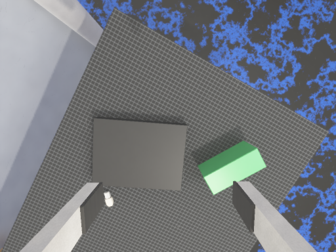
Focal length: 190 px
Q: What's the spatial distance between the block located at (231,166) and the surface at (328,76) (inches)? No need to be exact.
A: 50 in
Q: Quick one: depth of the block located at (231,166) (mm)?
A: 405 mm
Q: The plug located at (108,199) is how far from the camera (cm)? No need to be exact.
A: 47 cm
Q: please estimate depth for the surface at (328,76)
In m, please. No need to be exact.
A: 1.21 m
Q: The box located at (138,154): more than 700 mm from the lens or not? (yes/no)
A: no
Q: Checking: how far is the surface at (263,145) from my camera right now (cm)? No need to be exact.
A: 47 cm
